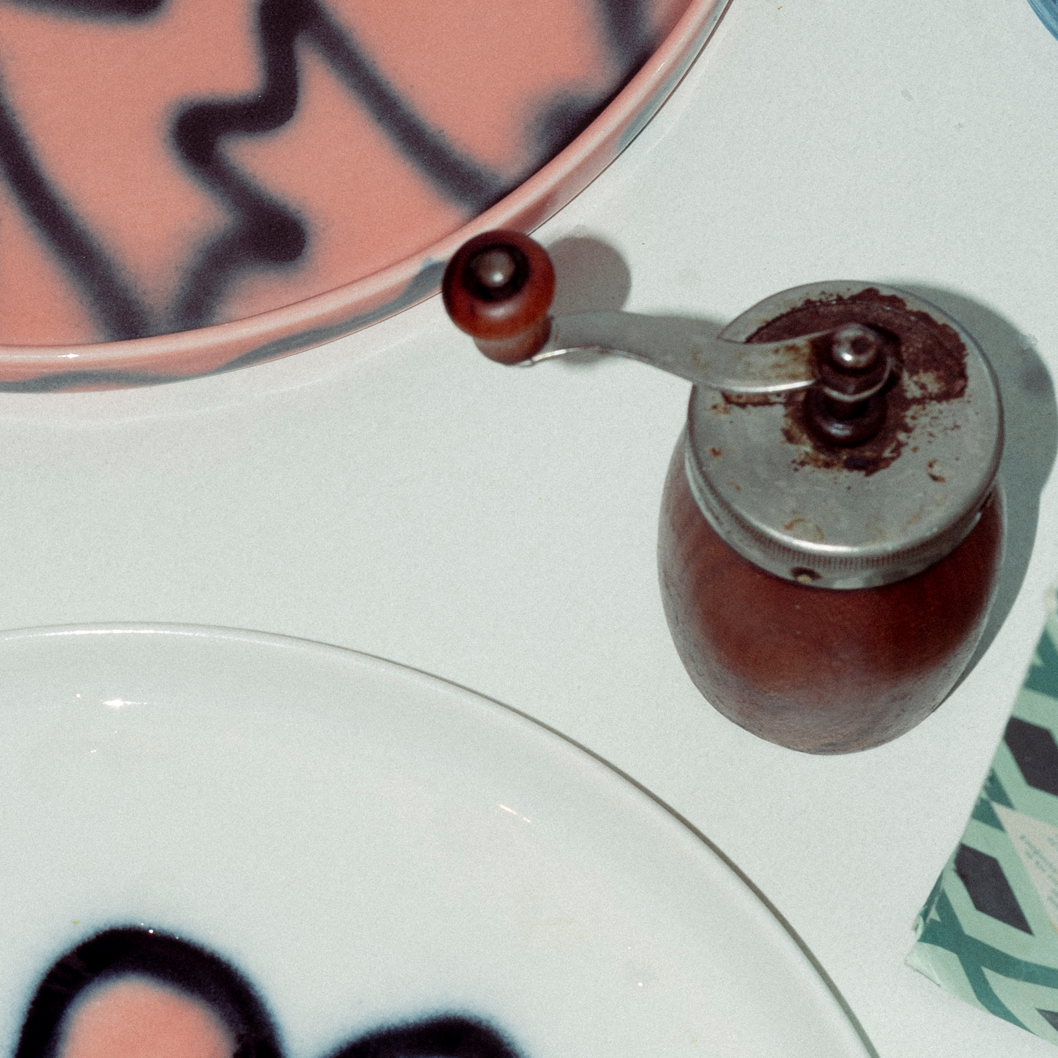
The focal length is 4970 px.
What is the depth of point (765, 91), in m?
0.983
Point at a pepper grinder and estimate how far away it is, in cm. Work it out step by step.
Position in the image: (795, 488)
Endpoints: (518, 230), (957, 681)
Apparent size = √((957 - 518)² + (681 - 230)²) = 629 px
Physical size ≈ 11.0 cm
Depth = focal length · physical size / apparent size = 4970 · 11.0 / 629 = 86.9 cm
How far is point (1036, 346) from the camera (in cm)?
95.8
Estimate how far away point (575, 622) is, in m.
0.956
